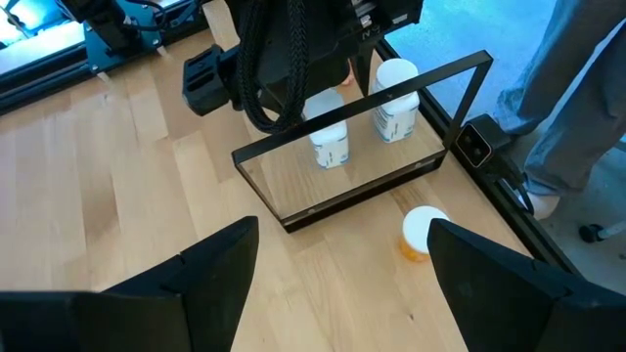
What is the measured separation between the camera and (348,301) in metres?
0.338

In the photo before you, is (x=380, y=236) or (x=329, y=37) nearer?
(x=329, y=37)

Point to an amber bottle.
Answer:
(421, 233)

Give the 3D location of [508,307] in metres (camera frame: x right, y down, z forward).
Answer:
(0.042, 0.028, 0.068)

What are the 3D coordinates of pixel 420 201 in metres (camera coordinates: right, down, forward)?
(0.124, 0.027, 0.375)

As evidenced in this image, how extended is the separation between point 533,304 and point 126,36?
634mm

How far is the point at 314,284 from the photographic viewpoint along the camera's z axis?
0.351 meters

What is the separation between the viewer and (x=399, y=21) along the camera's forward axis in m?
0.213

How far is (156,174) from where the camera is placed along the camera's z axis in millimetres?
441

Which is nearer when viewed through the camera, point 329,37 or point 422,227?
point 329,37

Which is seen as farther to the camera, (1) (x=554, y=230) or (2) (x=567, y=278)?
(1) (x=554, y=230)

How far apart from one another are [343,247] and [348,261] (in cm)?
1.6

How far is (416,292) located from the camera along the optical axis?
333mm

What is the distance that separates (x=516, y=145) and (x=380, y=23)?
121.6cm

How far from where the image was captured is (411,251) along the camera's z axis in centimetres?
31.3

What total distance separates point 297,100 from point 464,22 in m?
1.779

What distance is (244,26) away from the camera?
0.171 m

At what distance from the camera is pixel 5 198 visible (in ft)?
1.501
